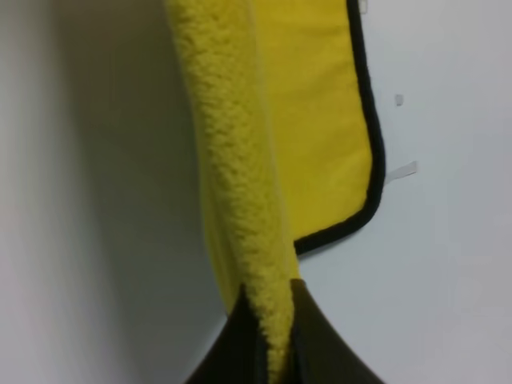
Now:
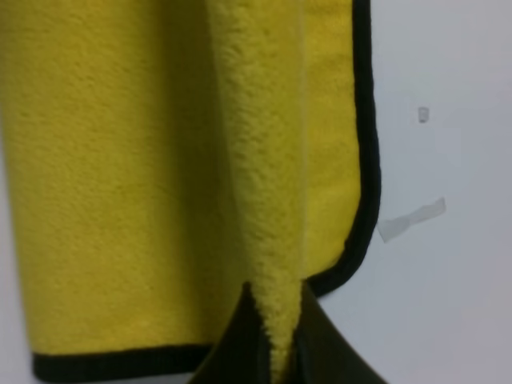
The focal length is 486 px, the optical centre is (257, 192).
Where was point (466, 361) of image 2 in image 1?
[435, 276]
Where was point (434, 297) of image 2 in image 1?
[409, 225]
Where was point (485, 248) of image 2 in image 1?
[447, 191]
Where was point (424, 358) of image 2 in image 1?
[403, 270]
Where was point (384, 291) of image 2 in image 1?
[372, 218]
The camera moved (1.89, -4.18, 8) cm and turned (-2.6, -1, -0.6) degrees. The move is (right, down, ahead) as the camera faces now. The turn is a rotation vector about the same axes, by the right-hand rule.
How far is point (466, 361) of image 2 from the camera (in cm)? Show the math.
Same point in image 1: (435, 276)
Lens distortion: small
Corrected for the turn = (435, 276) rotated by (2.6, 1, 0.6) degrees = (443, 256)
Disparity in y = 256 - 361 = -105 px
Pixels from centre = 256 - 192 = 64 px
Depth = (focal length * move down - pixels from centre * move ahead) / disparity = (486 * (-4.18) - 64 * 8) / (-105) = (-2031.48 - 512) / (-105) = -2543.48 / (-105) = 24.2 cm
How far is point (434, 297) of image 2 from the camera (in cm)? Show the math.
Same point in image 1: (409, 225)
Lens distortion: small
Corrected for the turn = (409, 225) rotated by (2.6, 1, 0.6) degrees = (418, 205)
Disparity in y = 205 - 297 = -92 px
Pixels from centre = 205 - 192 = 13 px
Depth = (focal length * move down - pixels from centre * move ahead) / disparity = (486 * (-4.18) - 13 * 8) / (-92) = (-2031.48 - 104) / (-92) = -2135.48 / (-92) = 23.2 cm
